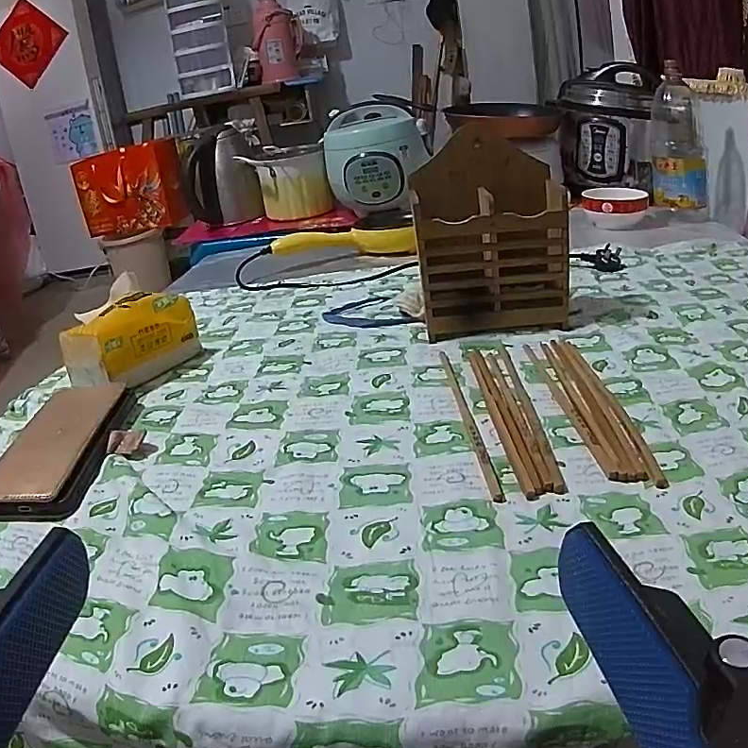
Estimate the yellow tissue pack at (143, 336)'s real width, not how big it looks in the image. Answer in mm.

85 millimetres

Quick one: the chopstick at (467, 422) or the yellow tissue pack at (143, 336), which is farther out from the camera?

The yellow tissue pack

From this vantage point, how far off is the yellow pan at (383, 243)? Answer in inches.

35.1 inches

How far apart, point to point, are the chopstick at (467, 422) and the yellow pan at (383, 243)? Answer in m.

0.542 metres

